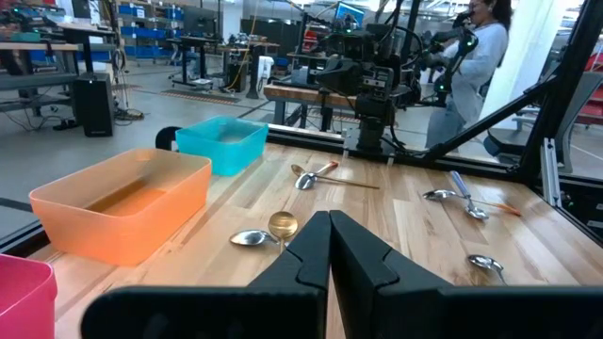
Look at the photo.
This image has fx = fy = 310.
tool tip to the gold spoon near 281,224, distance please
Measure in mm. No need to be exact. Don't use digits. three hundred nineteen millimetres
